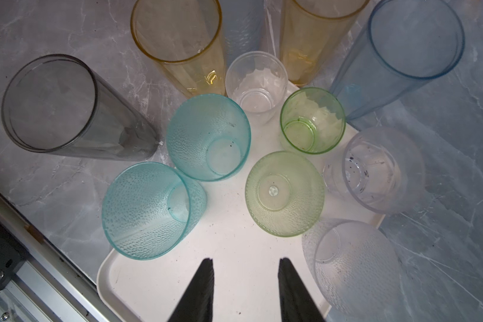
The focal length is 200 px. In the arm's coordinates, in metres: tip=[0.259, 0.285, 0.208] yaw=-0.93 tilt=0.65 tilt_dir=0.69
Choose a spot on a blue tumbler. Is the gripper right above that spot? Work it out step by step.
Blue tumbler: at (415, 35)
Going straight down, the gripper lands at: (252, 219)
Gap right in the image ≈ 0.166 m
Gap up in the image ≈ 0.178 m
Image right, in the arm's axes = (cos(yaw), sin(yaw)) = (cos(-0.93), sin(-0.93)) = (0.598, -0.802)
Image up, in the arm's axes = (-sin(yaw), cos(yaw)) = (0.802, 0.598)
Move = gap right × image right + gap up × image up = 0.166 × (0.598, -0.802) + 0.178 × (0.802, 0.598) = (0.242, -0.027) m
New position = tip + move = (0.259, 0.285) + (0.242, -0.027) = (0.501, 0.258) m
Length of the move = √(0.242² + (-0.027)²) = 0.244 m
Lined up (within 0.02 m)? 0.244 ≥ 0.02, so no
